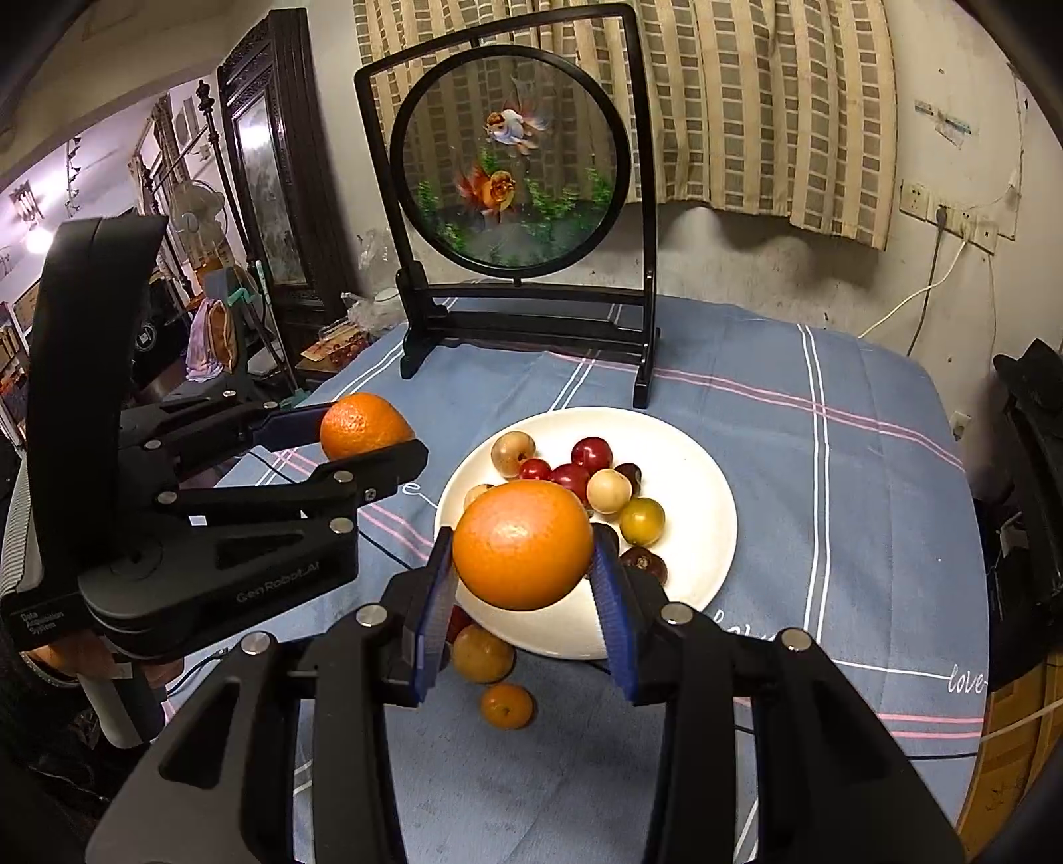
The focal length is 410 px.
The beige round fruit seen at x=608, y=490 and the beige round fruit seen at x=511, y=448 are 4.1 inches apart.
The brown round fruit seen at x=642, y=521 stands 1.4 inches high.
